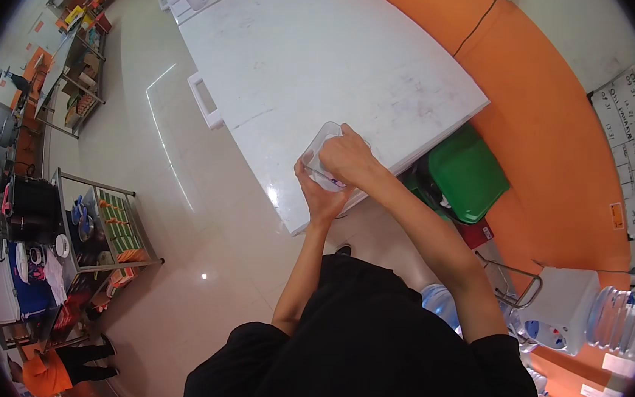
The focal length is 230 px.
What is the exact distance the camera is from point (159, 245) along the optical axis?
1458 mm

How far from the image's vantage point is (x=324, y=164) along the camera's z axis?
15.52 inches

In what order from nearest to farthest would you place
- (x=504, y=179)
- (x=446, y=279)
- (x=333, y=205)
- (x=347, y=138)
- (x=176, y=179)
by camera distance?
(x=446, y=279)
(x=347, y=138)
(x=333, y=205)
(x=504, y=179)
(x=176, y=179)

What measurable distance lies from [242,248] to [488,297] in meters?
1.399

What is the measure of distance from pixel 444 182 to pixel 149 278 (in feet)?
6.673

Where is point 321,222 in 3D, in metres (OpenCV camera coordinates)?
(0.007, 0.048, 0.470)

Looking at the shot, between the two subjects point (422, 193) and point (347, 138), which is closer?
point (347, 138)

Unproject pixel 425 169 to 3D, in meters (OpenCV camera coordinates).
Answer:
(0.477, -0.130, 0.949)

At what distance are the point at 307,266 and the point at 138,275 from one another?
1681 mm

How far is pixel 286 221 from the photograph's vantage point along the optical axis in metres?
0.592

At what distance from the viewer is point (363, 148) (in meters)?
0.374

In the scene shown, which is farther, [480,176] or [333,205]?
[480,176]

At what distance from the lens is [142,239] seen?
4.631 ft

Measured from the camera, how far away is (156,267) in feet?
4.703

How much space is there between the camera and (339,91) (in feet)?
2.086

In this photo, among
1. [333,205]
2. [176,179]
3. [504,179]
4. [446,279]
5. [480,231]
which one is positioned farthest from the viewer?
[176,179]

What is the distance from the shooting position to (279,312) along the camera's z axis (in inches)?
16.19

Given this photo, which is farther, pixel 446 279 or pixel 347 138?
pixel 347 138

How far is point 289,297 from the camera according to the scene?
1.407 feet

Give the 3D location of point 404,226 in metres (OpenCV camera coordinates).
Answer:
(0.130, 0.041, 0.334)

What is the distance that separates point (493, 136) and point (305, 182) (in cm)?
93.3

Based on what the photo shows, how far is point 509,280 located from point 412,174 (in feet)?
3.878

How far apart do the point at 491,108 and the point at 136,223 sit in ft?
7.560
